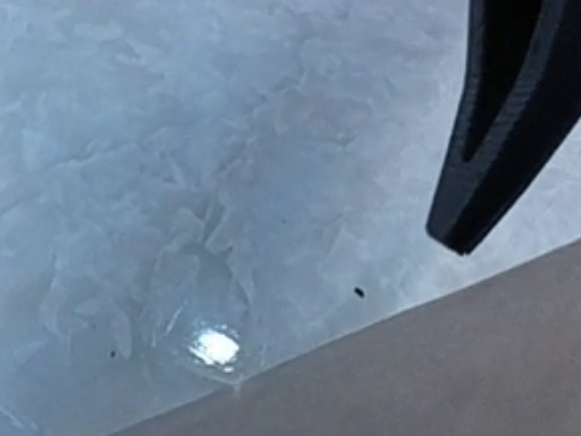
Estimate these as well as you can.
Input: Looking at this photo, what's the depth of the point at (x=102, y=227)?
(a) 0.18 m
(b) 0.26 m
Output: b
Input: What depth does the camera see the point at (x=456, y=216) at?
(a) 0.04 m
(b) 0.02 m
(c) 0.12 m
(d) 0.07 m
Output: c
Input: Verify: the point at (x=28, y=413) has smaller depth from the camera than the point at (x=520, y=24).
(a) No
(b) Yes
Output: a
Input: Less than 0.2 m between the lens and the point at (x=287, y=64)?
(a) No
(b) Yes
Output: a
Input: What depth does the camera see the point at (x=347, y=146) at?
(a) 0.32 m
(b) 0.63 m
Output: a
